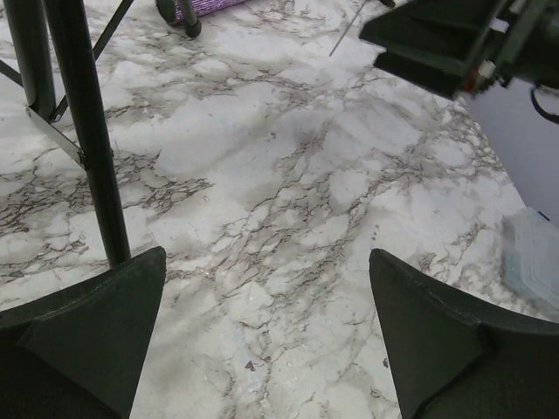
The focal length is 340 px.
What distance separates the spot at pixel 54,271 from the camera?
Looks like 251 mm.
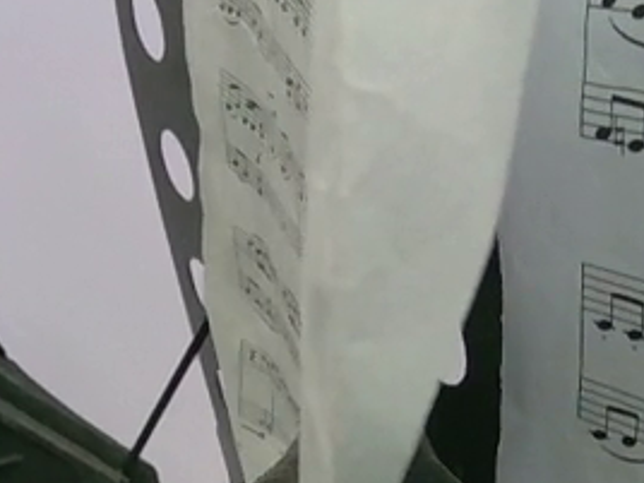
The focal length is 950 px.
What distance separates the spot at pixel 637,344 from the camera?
Looks like 120 mm.
